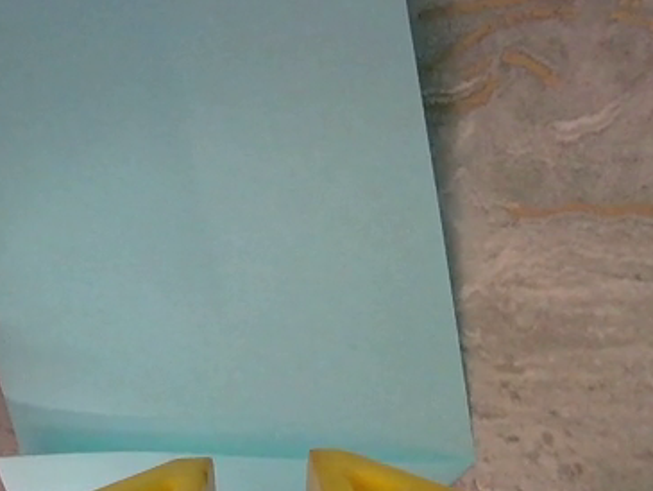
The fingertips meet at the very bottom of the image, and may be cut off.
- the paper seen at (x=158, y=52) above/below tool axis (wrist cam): 4.6 centimeters up
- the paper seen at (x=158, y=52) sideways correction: 1.8 centimeters left
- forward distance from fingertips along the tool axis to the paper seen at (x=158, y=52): 5.5 centimeters
